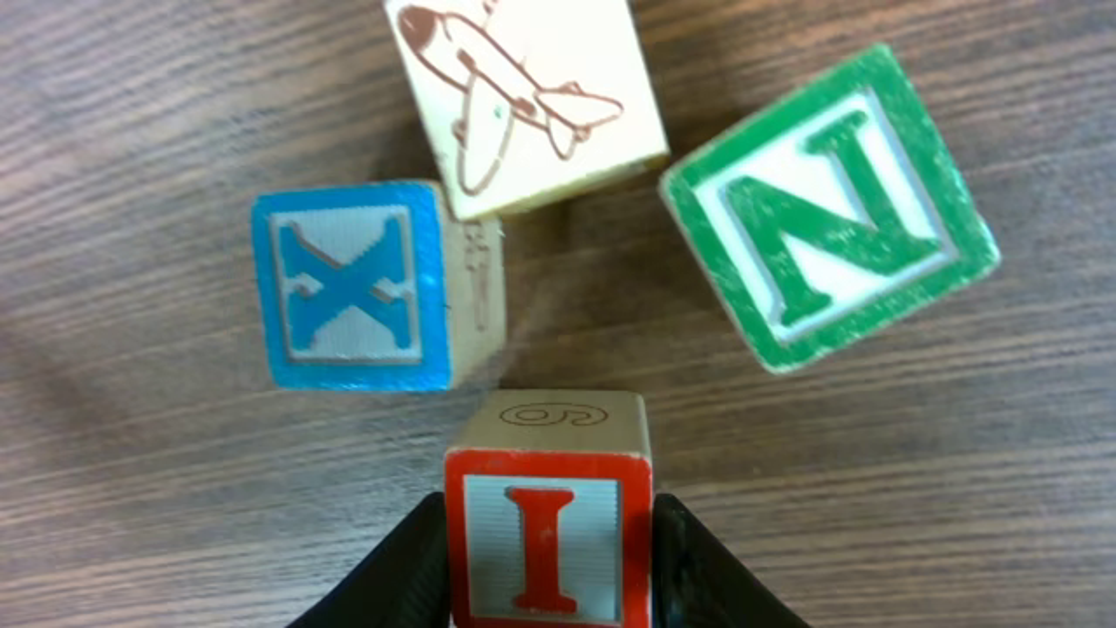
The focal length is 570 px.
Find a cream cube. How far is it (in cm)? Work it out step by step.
Position in the image: (522, 96)
Edge pixels: (421, 115), (639, 53)
Size in the image = √((639 - 421)² + (115 - 53)²) = 227 px
Real size ≈ 2.9 cm
Depth = focal length × real size / size in the image = 570 × 2.9 / 227 = 7.3 cm
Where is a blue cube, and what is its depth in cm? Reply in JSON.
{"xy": [354, 290], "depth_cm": 8.1}
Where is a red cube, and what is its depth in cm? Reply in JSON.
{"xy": [546, 524], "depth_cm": 8.1}
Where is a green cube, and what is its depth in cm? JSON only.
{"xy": [829, 210], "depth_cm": 6.7}
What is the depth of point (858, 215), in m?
0.067
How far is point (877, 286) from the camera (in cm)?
6.8
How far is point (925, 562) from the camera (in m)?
0.102
